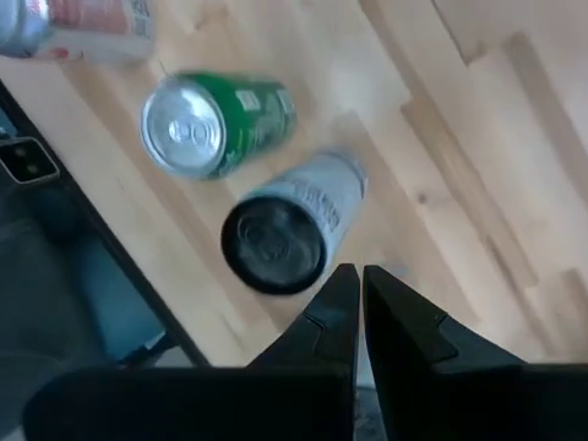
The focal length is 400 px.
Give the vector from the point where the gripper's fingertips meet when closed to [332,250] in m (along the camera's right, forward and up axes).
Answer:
(-0.001, 0.089, 0.003)

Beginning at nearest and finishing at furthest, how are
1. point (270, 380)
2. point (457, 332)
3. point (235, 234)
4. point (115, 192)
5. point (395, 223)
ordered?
point (270, 380) → point (457, 332) → point (235, 234) → point (395, 223) → point (115, 192)

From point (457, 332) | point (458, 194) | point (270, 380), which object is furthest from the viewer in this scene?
point (458, 194)

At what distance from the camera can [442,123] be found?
0.30 metres

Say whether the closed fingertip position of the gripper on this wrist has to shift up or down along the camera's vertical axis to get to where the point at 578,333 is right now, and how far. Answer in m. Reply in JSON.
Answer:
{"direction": "down", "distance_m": 0.078}

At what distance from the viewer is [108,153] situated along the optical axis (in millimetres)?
395

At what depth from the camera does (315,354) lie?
6.2 cm

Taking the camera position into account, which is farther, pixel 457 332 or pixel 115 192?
pixel 115 192

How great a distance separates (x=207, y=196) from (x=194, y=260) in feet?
0.23

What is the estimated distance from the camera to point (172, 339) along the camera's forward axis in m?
0.45

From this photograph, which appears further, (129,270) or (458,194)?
(129,270)

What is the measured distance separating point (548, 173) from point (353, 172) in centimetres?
14.9

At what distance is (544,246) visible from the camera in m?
0.30

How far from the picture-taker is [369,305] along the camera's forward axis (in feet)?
0.30

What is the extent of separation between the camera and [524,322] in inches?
12.81

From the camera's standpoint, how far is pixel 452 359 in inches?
2.28

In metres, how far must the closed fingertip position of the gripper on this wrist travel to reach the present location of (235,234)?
0.11

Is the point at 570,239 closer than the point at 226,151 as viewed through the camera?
No

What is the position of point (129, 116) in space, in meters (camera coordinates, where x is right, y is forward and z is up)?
(-0.149, 0.376, 0.095)

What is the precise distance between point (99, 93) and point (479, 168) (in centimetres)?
33.9

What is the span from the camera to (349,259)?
0.36 metres

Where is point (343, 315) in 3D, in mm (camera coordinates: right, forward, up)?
(9, 75, -18)

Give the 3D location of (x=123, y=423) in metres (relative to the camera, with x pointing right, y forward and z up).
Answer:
(-0.016, 0.039, -0.019)

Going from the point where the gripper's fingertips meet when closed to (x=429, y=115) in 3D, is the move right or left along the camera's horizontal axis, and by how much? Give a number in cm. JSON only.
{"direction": "right", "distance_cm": 8.4}

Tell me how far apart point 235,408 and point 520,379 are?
0.03m

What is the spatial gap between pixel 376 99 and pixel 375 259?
0.445 feet

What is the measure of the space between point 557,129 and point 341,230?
19.3 cm
